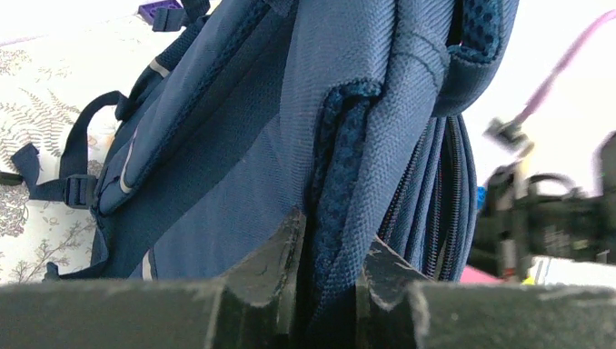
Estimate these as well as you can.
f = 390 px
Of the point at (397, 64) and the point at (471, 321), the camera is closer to the point at (471, 321).
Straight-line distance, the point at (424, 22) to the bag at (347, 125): 1.3 inches.
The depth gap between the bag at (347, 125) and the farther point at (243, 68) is 3.7 inches.
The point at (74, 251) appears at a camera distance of 16.3 inches.
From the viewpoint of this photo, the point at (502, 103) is 28.4 inches away.
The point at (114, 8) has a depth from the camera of 22.3 inches.
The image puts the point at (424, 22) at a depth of 3.9 inches.
